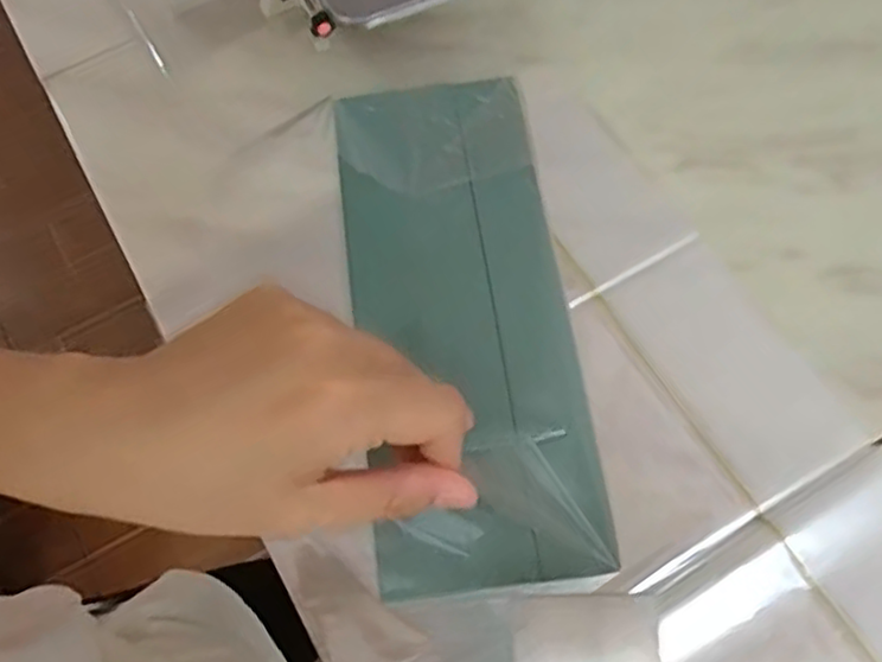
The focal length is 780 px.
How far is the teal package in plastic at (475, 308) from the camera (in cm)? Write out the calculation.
Endpoints: (439, 84), (501, 587)
Actual span ≈ 21.9 cm
Span in the image = √((501 - 439)² + (587 - 84)²) = 507 px
Distance from the camera = focal length × actual span / span in the image = 780 × 21.9 / 507 = 33.7 cm
